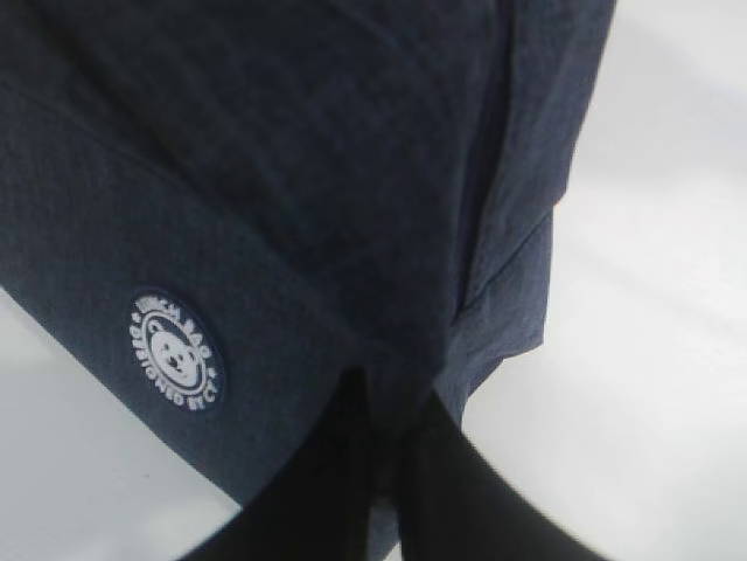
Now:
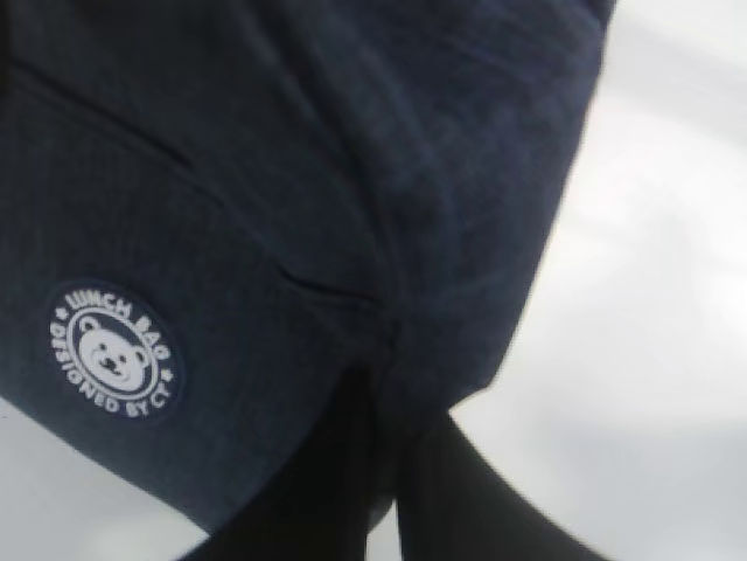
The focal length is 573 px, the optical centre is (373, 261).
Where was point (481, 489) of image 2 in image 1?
on the gripper
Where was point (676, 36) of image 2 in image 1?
out of view
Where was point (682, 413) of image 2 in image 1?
out of view
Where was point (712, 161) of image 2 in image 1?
out of view
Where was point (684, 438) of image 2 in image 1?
out of view
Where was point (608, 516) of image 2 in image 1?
out of view
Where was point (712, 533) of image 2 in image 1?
out of view
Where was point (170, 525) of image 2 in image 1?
out of view
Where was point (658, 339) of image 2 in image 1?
out of view
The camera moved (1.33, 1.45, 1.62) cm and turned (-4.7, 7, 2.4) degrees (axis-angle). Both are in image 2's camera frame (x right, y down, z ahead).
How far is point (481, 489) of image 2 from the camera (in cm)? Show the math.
Match in image 1: it moves with the camera, so can't triangulate
Depth by eye ≈ 7.6 cm
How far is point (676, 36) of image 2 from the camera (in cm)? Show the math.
Match in image 1: out of view, so can't triangulate
Depth by eye ≈ 32.8 cm
